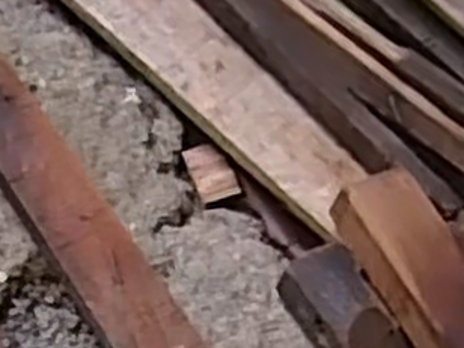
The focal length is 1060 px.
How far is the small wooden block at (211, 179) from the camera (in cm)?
92.9
